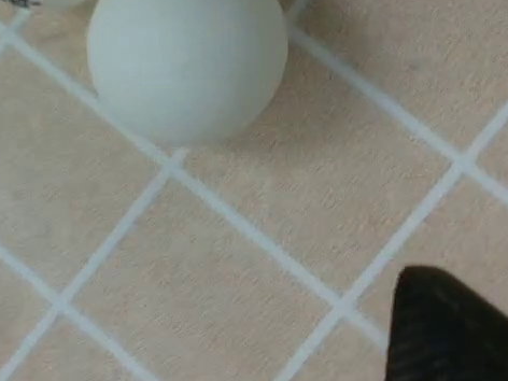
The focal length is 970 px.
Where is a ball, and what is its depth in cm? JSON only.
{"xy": [186, 26], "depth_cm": 17.9}
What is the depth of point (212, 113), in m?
0.182
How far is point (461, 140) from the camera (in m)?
0.208
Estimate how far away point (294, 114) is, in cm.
21.3
